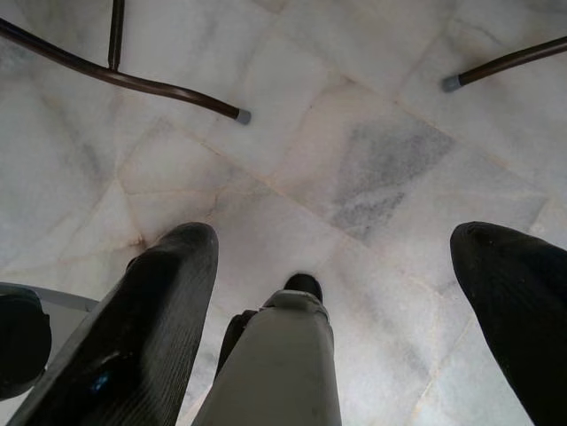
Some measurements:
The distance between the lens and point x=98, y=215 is 691 millimetres.
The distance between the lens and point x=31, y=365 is 316 millimetres.
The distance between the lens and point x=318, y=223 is 647 millimetres.
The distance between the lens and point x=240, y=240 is 655 millimetres.
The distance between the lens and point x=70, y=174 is 710 millimetres.
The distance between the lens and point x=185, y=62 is 717 millimetres.
